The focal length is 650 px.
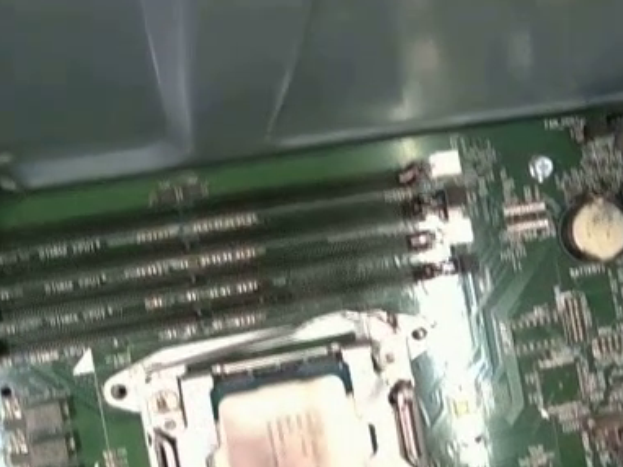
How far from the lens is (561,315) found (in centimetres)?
21.5

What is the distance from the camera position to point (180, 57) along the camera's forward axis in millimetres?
128

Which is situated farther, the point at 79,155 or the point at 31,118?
the point at 79,155

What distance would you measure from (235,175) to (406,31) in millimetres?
82

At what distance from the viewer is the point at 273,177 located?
0.667ft

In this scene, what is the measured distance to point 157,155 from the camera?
7.61 inches

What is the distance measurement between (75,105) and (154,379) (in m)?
0.083

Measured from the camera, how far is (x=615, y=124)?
0.221 m

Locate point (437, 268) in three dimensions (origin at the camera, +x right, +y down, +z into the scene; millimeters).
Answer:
(39, 11, 202)

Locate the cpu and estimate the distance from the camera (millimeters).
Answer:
(287, 451), 186 millimeters

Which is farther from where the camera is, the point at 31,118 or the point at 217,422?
the point at 217,422

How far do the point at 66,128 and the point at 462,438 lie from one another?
14.8 centimetres

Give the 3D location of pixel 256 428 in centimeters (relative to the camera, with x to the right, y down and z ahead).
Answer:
(-1.6, 5.7, 18.6)

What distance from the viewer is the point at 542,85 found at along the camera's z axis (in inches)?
7.63

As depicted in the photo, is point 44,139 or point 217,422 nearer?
point 44,139

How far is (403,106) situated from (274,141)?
0.039 meters

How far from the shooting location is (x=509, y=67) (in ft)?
0.560

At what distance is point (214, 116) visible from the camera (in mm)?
167
